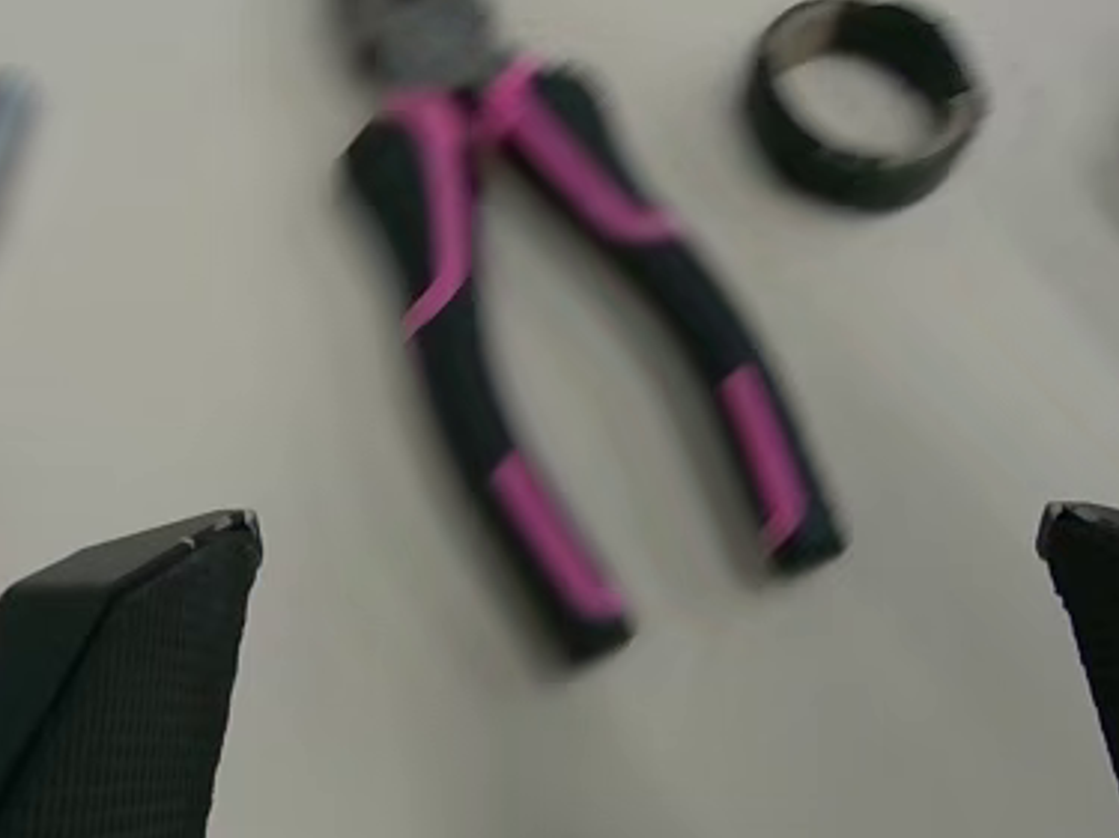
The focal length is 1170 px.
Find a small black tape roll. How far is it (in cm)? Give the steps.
Pixel: (887, 34)
Edges: (758, 41), (957, 155)
Span in the image = √((957 - 758)² + (155 - 41)²) = 229 px
Physical span ≈ 4.1 cm
Distance = focal length · physical span / span in the image = 1170 · 4.1 / 229 = 20.9 cm
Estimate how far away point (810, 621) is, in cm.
18.3
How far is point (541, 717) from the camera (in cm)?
17.5
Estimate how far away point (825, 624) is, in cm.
18.2
